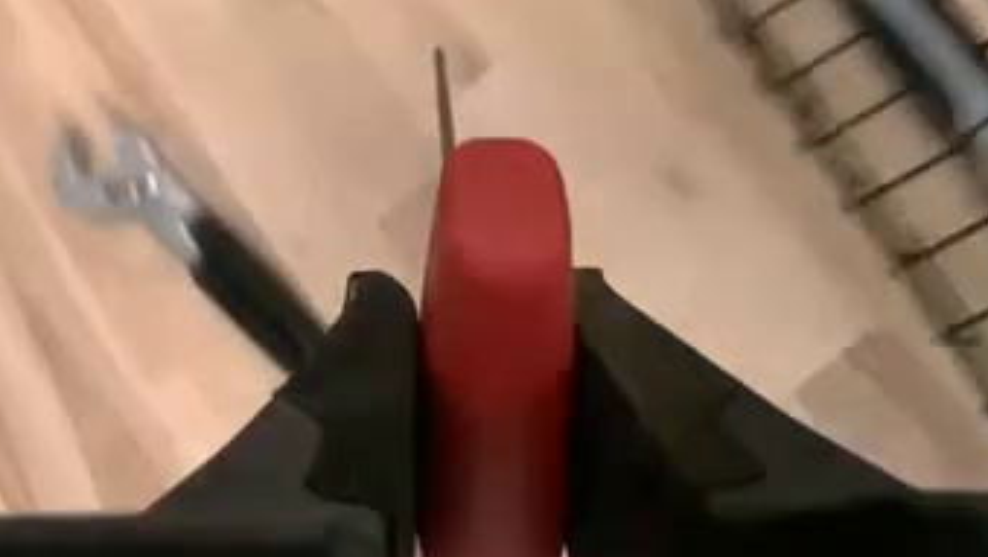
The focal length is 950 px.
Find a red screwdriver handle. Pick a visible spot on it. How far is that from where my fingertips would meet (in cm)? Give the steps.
Where the fingertips would meet: at (478, 313), depth ≈ 10.9 cm
Red screwdriver handle: at (496, 290), depth ≈ 7.7 cm
Ahead = object depth - fingertip depth = 7.7 - 10.9 = -3.2 cm
Right of the fingertips ≈ -0.2 cm
Down from the fingertips ≈ -0.7 cm
Straight-line distance = √(ahead² + right² + down²) = √((-3.2)² + (-0.2)² + (-0.7)²) = 3.3 cm
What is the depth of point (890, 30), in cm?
34.8
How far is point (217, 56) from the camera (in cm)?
47.2
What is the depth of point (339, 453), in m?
0.065
